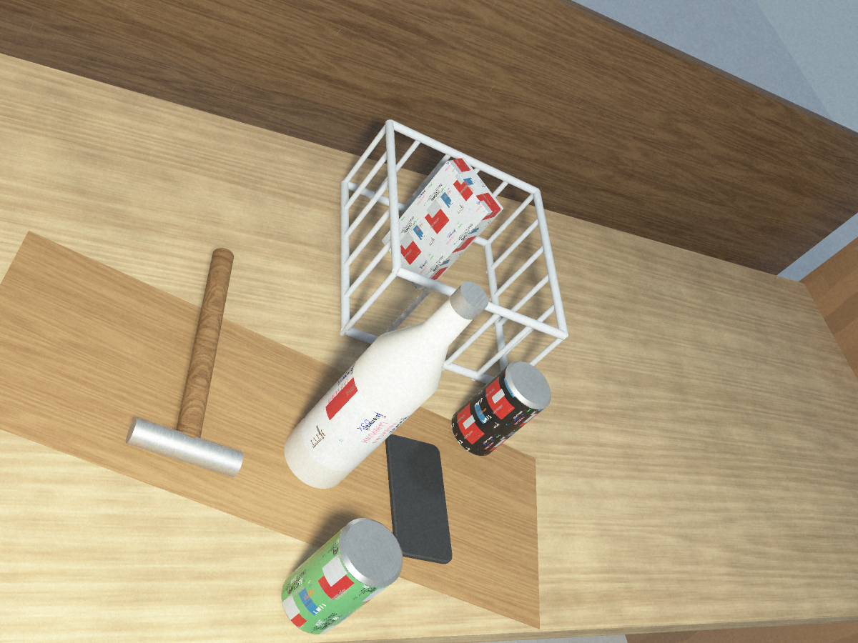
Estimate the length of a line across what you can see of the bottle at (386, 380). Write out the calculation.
True span ≈ 7.3 cm
Edges: (361, 355), (416, 409)
Span in the image = sqrt((416 - 361)^2 + (409 - 355)^2) = 77 px
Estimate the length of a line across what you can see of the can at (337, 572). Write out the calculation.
True span ≈ 6.3 cm
Edges: (319, 548), (362, 604)
Span in the image = sqrt((362 - 319)^2 + (604 - 548)^2) = 71 px
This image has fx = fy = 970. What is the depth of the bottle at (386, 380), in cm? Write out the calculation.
Distance = focal length * true span / span in the image = 970 * 7.3 / 77 = 92.0 cm
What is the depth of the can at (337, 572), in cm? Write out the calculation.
Distance = focal length * true span / span in the image = 970 * 6.3 / 71 = 86.1 cm
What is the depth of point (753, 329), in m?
1.79
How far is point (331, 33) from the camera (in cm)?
130.3
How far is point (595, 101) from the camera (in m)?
1.53
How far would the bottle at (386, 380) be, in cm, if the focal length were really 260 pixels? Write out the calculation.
Distance = focal length * true span / span in the image = 260 * 7.3 / 77 = 24.6 cm
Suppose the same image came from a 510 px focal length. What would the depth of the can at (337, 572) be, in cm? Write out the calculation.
Distance = focal length * true span / span in the image = 510 * 6.3 / 71 = 45.3 cm
